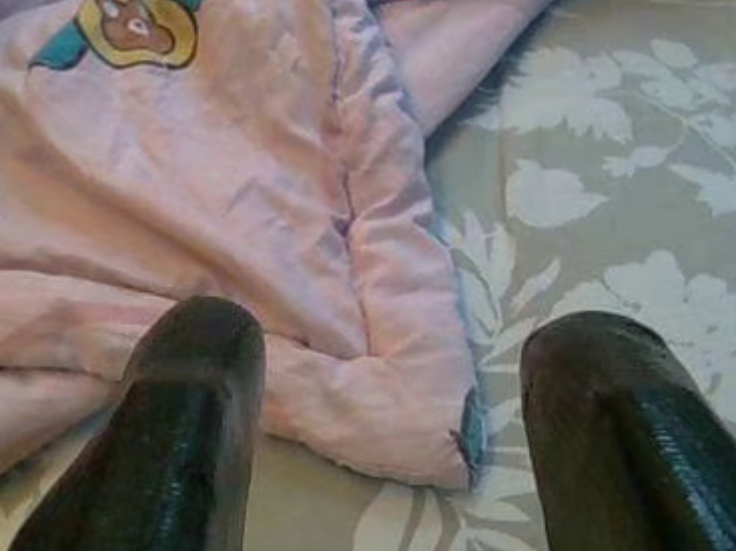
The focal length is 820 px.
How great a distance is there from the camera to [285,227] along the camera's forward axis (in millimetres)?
379

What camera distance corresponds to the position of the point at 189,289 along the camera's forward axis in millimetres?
360

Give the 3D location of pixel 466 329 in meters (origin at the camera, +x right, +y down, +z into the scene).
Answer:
(0.044, 0.025, 0.369)

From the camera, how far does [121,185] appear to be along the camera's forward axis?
0.38 m

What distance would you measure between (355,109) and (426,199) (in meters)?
0.06

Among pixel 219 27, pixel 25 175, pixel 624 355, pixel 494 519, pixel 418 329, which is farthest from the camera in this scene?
pixel 219 27

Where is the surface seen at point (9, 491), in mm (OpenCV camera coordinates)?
(-152, 92, 330)

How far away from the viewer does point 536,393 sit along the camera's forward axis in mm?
100

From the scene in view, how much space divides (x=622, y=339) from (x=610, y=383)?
0.01 metres

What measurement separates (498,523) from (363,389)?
2.97 inches

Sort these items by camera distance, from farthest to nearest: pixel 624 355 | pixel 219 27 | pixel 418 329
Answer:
pixel 219 27 > pixel 418 329 > pixel 624 355

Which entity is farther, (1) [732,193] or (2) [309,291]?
(1) [732,193]

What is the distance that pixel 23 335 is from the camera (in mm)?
341

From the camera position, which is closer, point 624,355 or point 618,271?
point 624,355

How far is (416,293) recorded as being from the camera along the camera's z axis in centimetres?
37.0

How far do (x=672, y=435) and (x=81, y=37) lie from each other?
1.434 feet

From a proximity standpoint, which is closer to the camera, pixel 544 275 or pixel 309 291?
pixel 309 291

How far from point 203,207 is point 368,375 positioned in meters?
0.12

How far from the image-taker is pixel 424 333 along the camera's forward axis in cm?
35.3

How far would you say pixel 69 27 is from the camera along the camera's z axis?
17.28 inches

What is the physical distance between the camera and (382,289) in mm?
368

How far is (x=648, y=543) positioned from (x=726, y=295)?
353mm

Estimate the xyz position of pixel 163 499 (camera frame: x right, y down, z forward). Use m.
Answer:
(-0.016, 0.017, 0.061)
